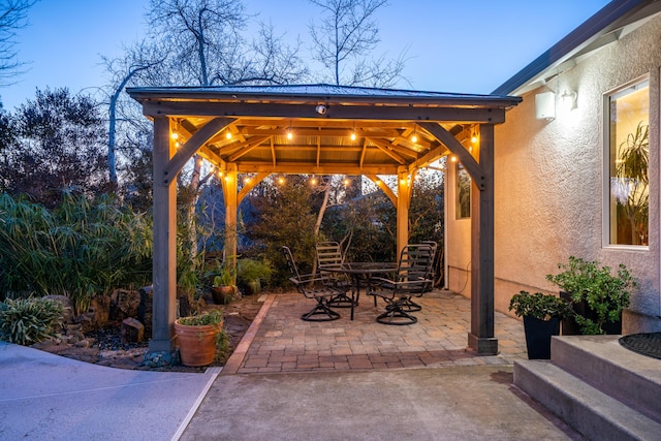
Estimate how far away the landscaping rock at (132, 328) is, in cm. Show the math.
Edge pixels: (132, 317), (132, 342)
Actual span ≈ 27.7 cm
Apparent span = 342 - 317 = 25 px
Focal length ≈ 420 px
Depth = focal length · actual span / apparent span = 420 · 27.7 / 25 = 465.4 cm
